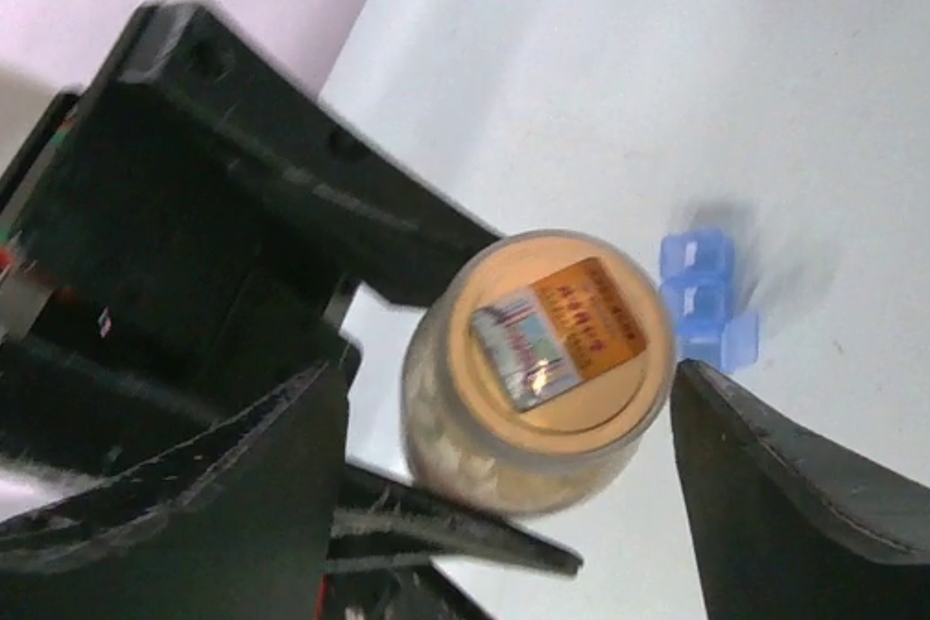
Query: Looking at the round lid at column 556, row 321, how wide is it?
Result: 3.7 centimetres
